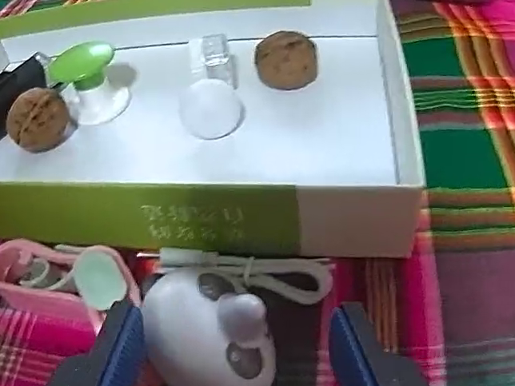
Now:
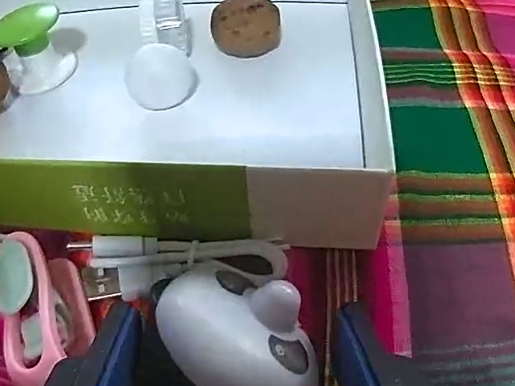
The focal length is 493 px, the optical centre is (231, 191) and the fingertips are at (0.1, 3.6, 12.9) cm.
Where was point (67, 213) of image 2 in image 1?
[131, 231]
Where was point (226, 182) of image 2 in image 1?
[278, 201]
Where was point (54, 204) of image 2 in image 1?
[117, 224]
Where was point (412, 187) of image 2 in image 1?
[440, 202]
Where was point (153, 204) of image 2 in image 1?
[213, 221]
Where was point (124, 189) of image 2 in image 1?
[187, 208]
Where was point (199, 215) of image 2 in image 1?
[253, 232]
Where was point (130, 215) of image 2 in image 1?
[192, 232]
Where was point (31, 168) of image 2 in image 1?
[94, 190]
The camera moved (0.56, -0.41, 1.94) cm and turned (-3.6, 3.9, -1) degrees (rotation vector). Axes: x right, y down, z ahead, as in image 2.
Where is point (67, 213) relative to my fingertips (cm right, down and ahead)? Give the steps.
Match in image 1: (131, 231)
Lens distortion: too large to triangulate
Estimated depth ≈ 14.6 cm
Right of the camera ≈ -5.0 cm
Down from the camera ≈ 0.7 cm
From the fingertips = (right, down, depth) − fingertips = (-5.0, 0.7, 14.6) − (0.1, 3.6, 12.9) = (-5.1, -2.9, 1.7) cm
Would closing now pinch that exact spot? no
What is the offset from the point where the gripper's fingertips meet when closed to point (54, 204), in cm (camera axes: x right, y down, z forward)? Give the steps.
Match in image 1: (117, 224)
Lens distortion: too large to triangulate
Estimated depth ≈ 14.3 cm
Right of the camera ≈ -5.4 cm
Down from the camera ≈ 0.4 cm
From the fingertips = (right, down, depth) − fingertips = (-5.4, 0.4, 14.3) − (0.1, 3.6, 12.9) = (-5.5, -3.2, 1.4) cm
Would closing now pinch that exact spot? no
